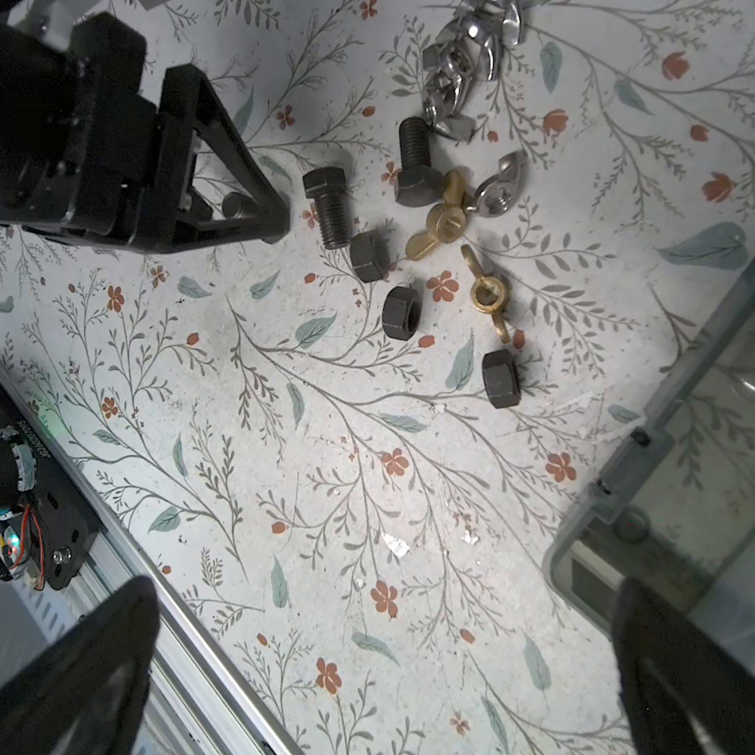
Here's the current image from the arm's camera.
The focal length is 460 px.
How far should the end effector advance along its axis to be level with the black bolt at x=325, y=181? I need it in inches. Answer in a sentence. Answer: Along where the gripper points, the separation between its tips and the black bolt at x=325, y=181 is 7.8 in.
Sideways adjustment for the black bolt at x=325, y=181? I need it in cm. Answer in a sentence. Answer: The arm's lateral step to align the jaws with the black bolt at x=325, y=181 is 3.1 cm left.
